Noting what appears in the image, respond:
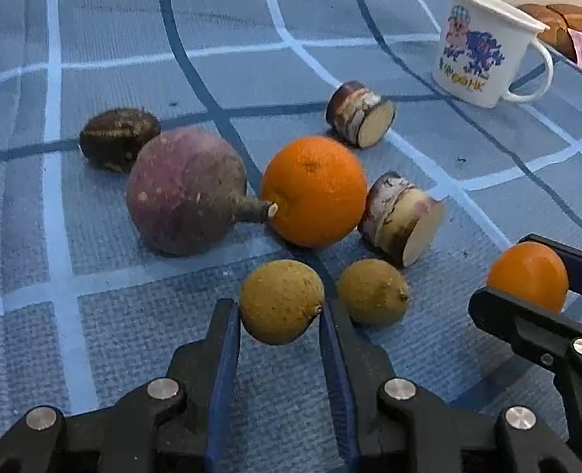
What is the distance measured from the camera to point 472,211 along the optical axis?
0.214 meters

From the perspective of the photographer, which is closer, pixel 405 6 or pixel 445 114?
pixel 445 114

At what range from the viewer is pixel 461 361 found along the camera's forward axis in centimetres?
15.6

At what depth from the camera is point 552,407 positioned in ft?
0.470

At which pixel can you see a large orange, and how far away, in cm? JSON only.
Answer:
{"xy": [314, 191], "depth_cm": 16.1}

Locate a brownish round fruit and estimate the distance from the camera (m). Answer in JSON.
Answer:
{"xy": [281, 300], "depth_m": 0.117}

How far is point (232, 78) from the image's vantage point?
0.284 meters

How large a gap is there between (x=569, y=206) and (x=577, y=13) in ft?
8.846

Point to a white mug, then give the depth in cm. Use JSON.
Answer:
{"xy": [482, 49], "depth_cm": 29.7}

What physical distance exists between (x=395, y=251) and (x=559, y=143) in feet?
0.876

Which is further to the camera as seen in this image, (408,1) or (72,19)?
(408,1)

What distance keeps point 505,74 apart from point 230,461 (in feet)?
1.193

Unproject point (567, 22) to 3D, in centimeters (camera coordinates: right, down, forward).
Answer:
(177.1, -129.8, 184.2)

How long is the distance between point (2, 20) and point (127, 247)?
0.273 metres

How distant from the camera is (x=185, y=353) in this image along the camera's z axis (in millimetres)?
95

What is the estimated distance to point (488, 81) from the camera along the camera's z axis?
1.042 ft

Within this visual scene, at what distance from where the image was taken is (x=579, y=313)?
0.179 metres

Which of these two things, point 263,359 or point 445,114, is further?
point 445,114

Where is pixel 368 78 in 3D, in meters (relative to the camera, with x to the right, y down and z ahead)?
(0.066, -0.132, 0.321)

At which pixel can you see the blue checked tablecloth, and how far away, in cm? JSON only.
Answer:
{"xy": [113, 70], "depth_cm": 26.6}

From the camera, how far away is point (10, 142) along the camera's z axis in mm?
198
